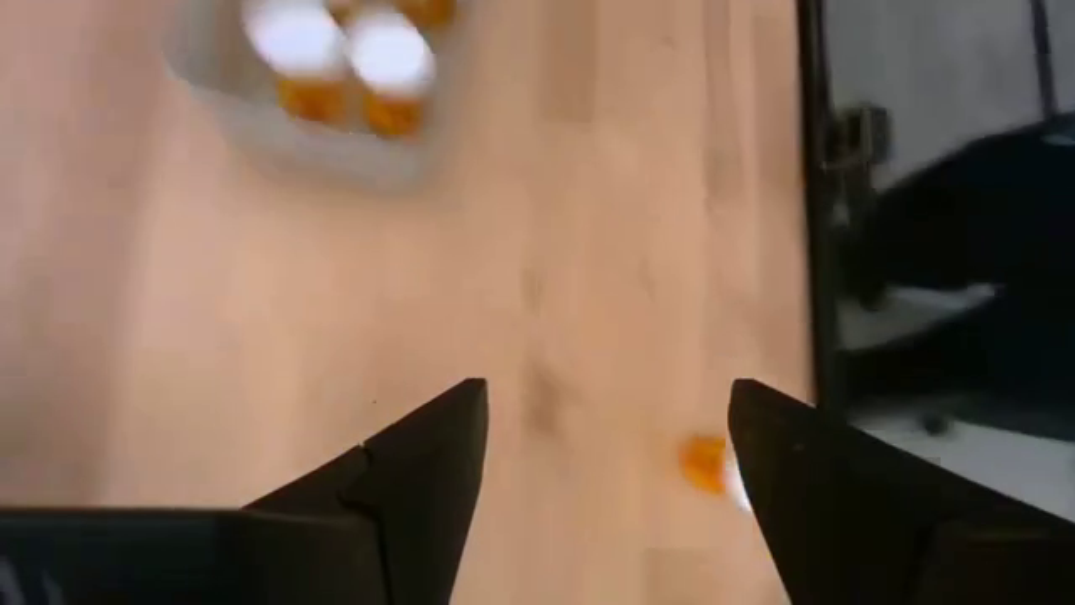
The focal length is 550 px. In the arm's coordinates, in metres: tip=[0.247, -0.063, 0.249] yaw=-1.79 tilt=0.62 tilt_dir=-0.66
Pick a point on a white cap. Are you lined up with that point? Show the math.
White cap: pixel (393, 61)
Spot straight below the gripper: (446, 416)
Gap right in the picture ~ -0.045 m
Gap up in the picture ~ 0.200 m
Picture right, in the arm's axes = (cos(yaw), sin(yaw)) = (cos(-1.79), sin(-1.79)) = (-0.217, -0.976)
Picture up, in the arm's axes = (-sin(yaw), cos(yaw)) = (0.976, -0.217)
Move = gap right * picture right + gap up * picture up = -0.045 * (-0.217, -0.976) + 0.200 * (0.976, -0.217) = (0.205, 0.001) m
New position = tip + move = (0.247, -0.063) + (0.205, 0.001) = (0.452, -0.062) m
Length of the move = sqrt(0.205**2 + 0.001**2) = 0.205 m
Lined up (within 0.02 m)? 0.205 >= 0.02, so no
